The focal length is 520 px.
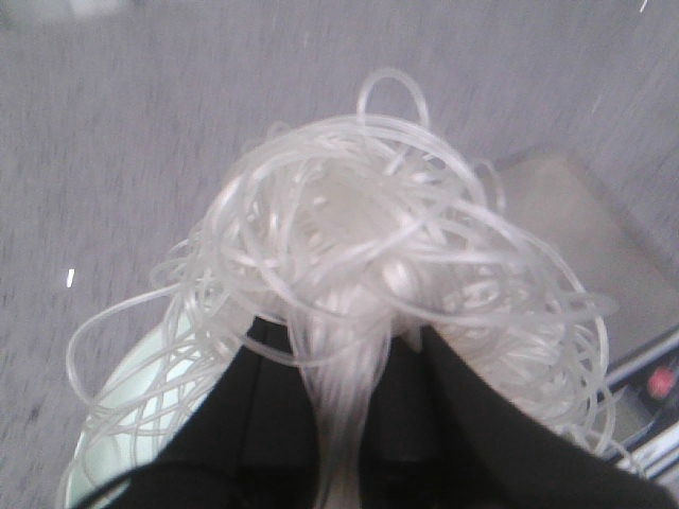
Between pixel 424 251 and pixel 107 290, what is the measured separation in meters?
0.263

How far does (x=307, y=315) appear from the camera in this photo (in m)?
0.101

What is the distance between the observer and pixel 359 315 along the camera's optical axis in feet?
0.335

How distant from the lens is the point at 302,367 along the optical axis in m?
0.095

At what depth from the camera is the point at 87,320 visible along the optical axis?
304 millimetres

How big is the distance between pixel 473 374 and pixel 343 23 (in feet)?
1.537

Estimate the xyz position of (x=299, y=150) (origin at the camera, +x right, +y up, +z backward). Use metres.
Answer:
(-0.009, 0.019, -0.121)

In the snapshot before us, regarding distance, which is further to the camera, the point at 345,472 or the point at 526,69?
the point at 526,69

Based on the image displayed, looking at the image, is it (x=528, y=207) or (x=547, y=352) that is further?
(x=528, y=207)

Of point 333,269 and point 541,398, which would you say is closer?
point 333,269

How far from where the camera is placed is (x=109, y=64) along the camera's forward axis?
1.436ft

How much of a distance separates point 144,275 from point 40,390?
0.272 feet

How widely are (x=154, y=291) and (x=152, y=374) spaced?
0.065 m

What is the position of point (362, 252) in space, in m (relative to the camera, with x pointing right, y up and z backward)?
(0.004, -0.004, -0.106)

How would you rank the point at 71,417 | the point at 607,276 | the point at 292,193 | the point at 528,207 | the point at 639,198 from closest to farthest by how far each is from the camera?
the point at 292,193
the point at 71,417
the point at 607,276
the point at 528,207
the point at 639,198

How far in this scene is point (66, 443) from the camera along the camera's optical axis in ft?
0.874

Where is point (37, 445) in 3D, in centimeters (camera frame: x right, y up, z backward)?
(-15.3, -10.8, -26.4)

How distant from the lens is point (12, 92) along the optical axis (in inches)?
16.12

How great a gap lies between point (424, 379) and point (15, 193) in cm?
35.4

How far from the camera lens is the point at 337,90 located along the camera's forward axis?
0.445 metres

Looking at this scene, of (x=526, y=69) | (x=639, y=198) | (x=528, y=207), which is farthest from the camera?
(x=526, y=69)

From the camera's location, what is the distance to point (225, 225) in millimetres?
117

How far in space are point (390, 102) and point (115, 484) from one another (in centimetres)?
40.2
